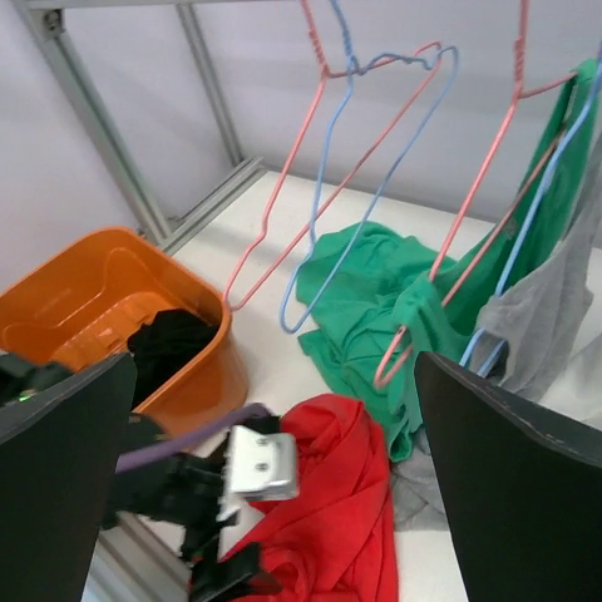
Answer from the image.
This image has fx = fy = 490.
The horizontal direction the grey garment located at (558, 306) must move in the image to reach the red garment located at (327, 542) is left.
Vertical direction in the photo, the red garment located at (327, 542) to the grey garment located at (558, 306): up.
